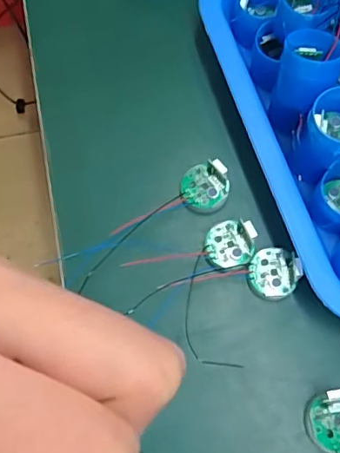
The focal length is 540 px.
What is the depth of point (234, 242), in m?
0.271
